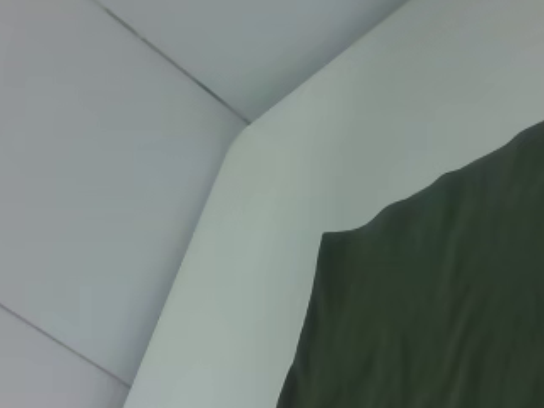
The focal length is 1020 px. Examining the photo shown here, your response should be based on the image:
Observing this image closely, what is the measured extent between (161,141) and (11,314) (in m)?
0.28

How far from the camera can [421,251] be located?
703 millimetres

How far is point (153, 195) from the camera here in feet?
3.65

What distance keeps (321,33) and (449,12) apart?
0.20 meters

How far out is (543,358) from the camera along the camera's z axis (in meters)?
0.54

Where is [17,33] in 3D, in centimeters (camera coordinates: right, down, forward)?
(-26.4, -17.7, 107.6)

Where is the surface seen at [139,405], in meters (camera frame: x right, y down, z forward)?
(-0.124, 0.190, 0.953)

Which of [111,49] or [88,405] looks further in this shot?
[111,49]

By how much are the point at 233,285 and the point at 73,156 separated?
24.4 centimetres

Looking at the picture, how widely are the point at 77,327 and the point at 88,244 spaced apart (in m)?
0.09

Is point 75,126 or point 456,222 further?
point 75,126

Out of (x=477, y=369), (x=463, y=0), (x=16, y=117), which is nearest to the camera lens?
(x=477, y=369)

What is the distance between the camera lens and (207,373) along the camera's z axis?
874 mm

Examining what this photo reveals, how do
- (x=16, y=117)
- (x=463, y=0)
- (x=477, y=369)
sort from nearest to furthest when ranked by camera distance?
(x=477, y=369)
(x=463, y=0)
(x=16, y=117)

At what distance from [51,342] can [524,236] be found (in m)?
0.53

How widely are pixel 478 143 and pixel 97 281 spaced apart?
0.46 metres

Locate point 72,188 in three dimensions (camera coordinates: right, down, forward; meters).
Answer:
(-0.206, -0.016, 1.056)

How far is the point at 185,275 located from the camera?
1068mm

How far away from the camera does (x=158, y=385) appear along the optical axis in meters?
0.95

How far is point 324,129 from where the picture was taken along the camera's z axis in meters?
0.99

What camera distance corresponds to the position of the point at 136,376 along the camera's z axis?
100.4 centimetres

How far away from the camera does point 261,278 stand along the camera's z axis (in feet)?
2.96

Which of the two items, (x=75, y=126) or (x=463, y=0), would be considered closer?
(x=463, y=0)
